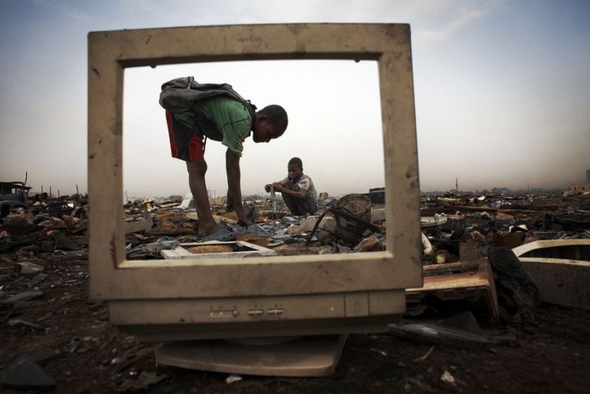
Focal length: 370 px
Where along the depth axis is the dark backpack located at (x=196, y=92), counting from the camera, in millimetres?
1530 millimetres
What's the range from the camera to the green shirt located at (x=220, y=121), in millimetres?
1545 millimetres
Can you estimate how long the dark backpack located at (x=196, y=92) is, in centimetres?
41.1 centimetres
